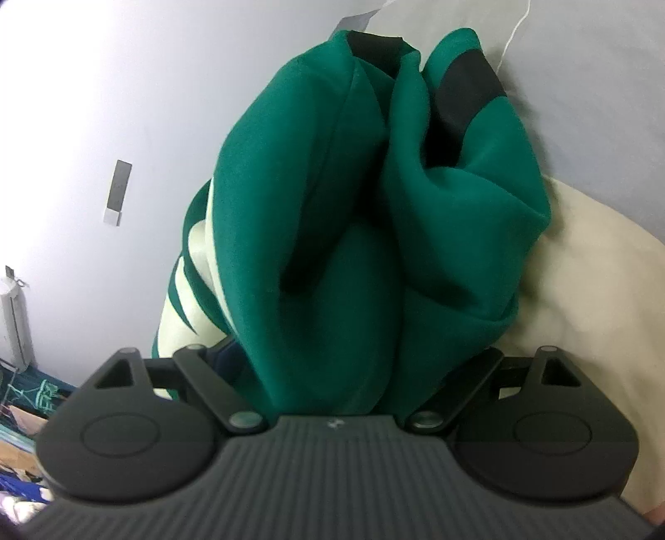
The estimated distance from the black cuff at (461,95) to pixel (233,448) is 12.9 centimetres.
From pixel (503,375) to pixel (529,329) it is 4.0 centimetres.
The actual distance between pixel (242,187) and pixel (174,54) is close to 153.9 centimetres.
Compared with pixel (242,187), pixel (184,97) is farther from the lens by 111.2 centimetres.
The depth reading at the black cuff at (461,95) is 9.9 centimetres.
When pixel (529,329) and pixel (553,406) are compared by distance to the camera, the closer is pixel (553,406).
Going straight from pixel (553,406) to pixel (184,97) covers 156.1 centimetres.
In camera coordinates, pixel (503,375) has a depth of 7.7 centimetres.
